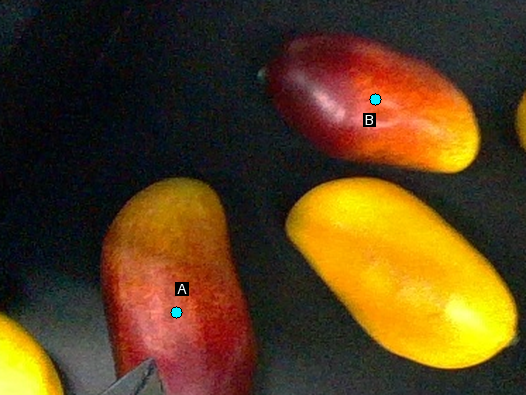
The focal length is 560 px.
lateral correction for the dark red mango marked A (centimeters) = 7.3 to the left
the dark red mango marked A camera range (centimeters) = 22.3
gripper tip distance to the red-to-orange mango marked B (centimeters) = 19.8
